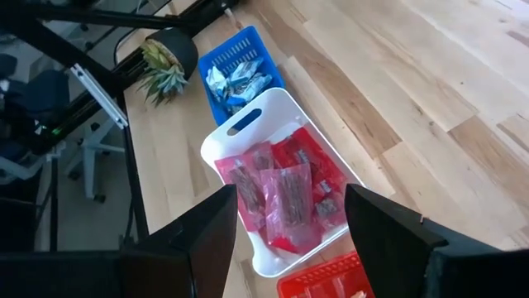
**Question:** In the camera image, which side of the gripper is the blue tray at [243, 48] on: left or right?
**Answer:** left

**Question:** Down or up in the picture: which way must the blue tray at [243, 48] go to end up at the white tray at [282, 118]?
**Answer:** down

